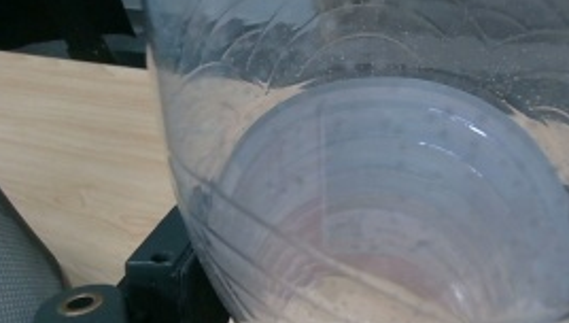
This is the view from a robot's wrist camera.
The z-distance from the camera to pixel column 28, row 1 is 55.4 inches.
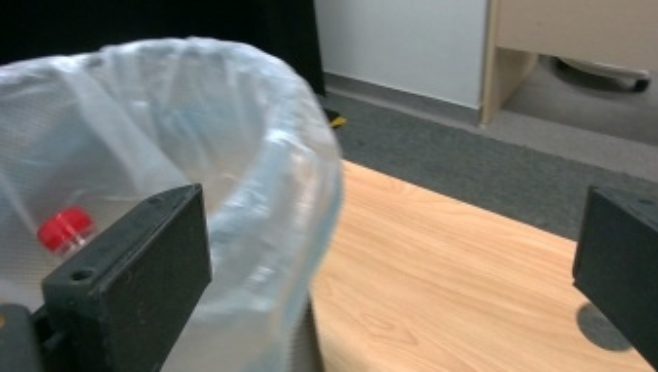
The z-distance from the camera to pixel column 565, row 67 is 76.3 inches.
